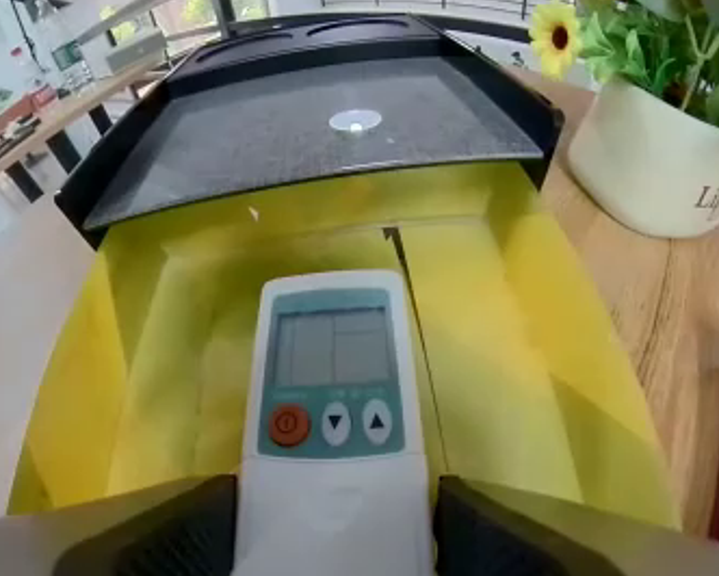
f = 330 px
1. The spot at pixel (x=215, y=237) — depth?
Approximately 17.5 cm.
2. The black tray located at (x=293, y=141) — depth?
Approximately 14.4 cm.
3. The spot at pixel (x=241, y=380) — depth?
Approximately 13.5 cm.
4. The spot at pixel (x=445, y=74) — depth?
Approximately 18.7 cm.
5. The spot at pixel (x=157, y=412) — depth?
Approximately 12.6 cm.
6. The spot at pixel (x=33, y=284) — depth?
Approximately 19.9 cm.
